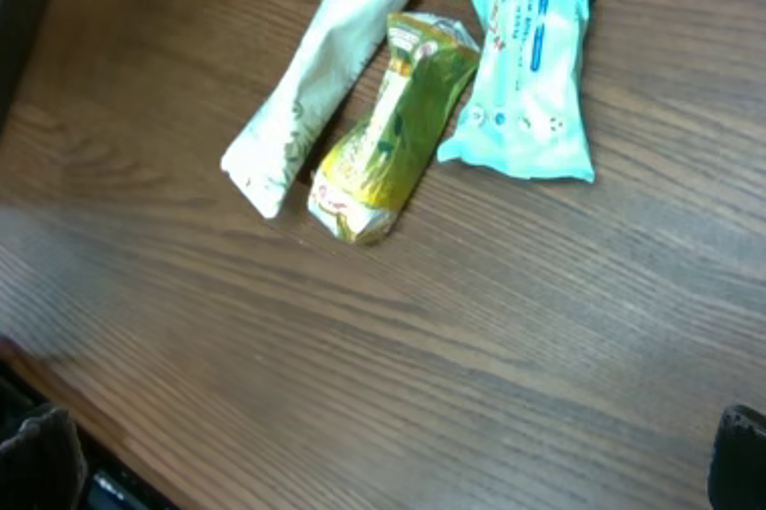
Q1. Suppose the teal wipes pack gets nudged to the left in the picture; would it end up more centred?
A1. Yes

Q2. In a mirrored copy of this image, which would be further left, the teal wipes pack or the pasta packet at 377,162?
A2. The teal wipes pack

